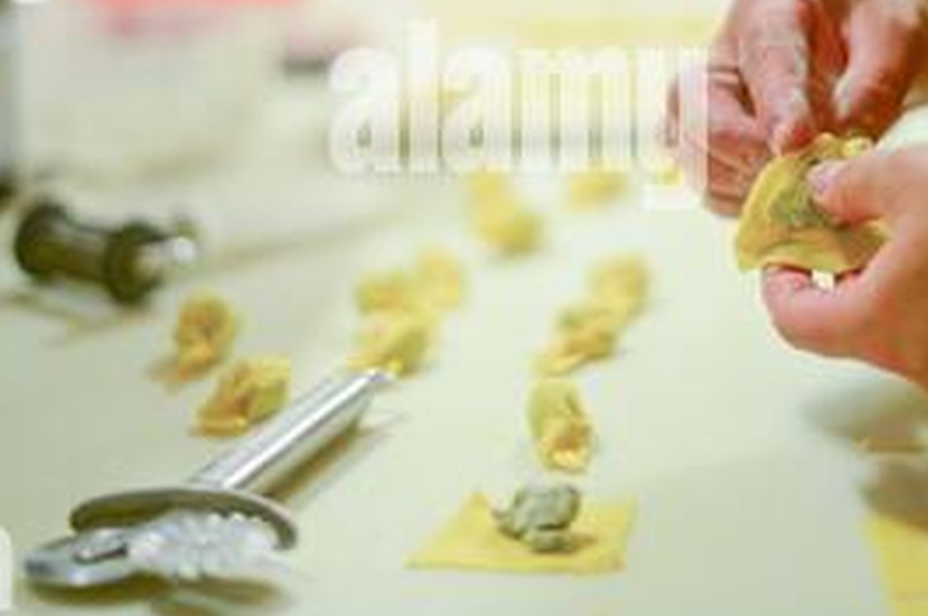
<question>Depth of the spot at column 26, row 435 from the viewer? Reply in plain English.</question>
<answer>Its depth is about 1.147 m.</answer>
<question>Is it the case that the spot at column 176, row 260 lies farther from the camera than the spot at column 376, row 425? (yes/no)</question>
<answer>Yes.</answer>
<question>Give the depth of the metal tool handle @ column 292, row 435 relative to the camera. Reply in plain English.</question>
<answer>1.089 m from the camera.</answer>
<question>What's the z-distance of the spot at column 726, row 404 from the camera? Reply in plain English.</question>
<answer>Somewhere near 1.169 m.</answer>
<question>How far would I have to move to get from the metal tool handle @ column 292, row 435 to the spot at column 26, row 435 in a straight line? Reply in plain English.</question>
<answer>I get 0.120 m.</answer>
<question>Work out how far the spot at column 176, row 260 is from the spot at column 726, row 404. Reply in plain English.</question>
<answer>Estimated: 0.285 m.</answer>
